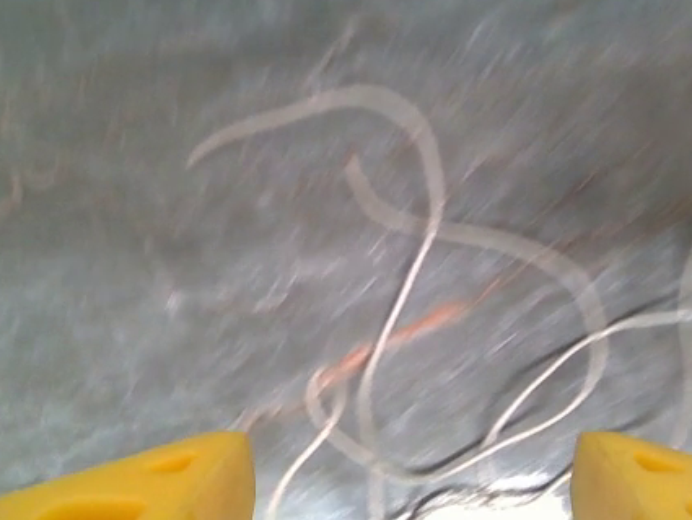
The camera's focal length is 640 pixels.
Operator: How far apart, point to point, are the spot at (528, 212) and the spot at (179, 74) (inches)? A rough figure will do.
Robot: The distance is about 5 in.
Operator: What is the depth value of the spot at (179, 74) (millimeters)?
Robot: About 191 mm from the camera.
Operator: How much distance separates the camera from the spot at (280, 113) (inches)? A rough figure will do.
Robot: 8 in or so.
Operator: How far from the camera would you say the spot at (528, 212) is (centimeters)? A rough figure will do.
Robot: Maybe 21 cm.
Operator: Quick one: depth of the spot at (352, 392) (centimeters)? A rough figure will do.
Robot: Estimated at 20 cm.
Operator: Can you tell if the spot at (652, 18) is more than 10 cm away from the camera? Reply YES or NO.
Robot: YES
